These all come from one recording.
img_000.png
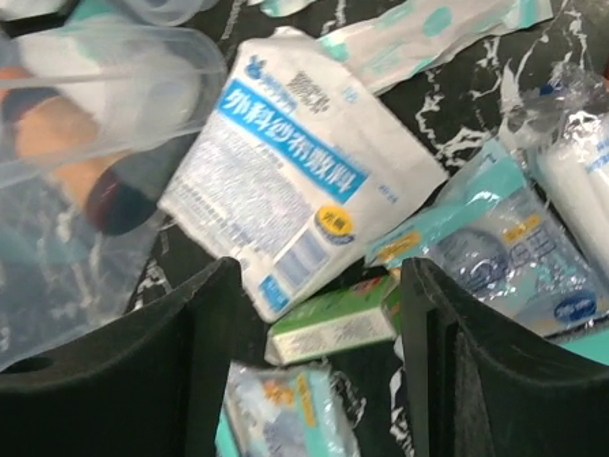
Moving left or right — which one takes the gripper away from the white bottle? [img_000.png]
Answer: right
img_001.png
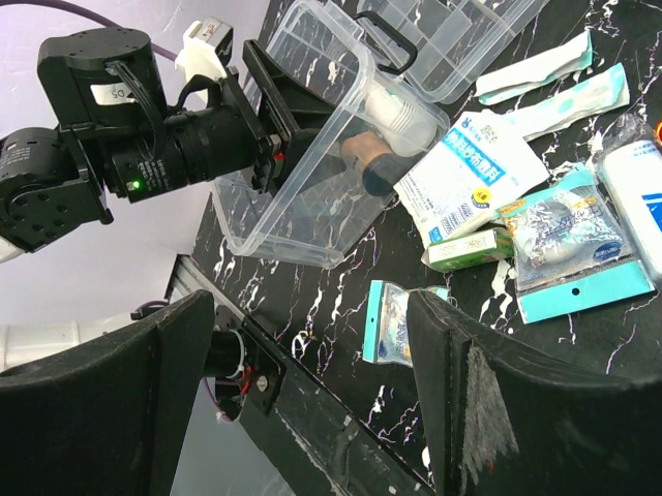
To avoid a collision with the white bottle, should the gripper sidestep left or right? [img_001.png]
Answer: left
